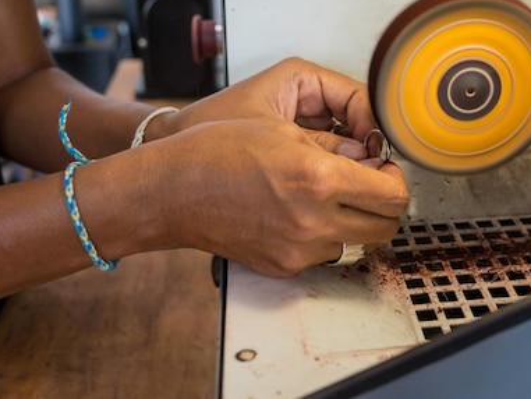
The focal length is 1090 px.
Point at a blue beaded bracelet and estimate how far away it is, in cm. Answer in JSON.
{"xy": [73, 196], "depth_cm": 51.3}
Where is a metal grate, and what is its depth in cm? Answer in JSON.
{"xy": [481, 265], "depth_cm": 55.4}
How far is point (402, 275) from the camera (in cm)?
54.8
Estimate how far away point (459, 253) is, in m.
0.567
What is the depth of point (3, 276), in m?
0.525
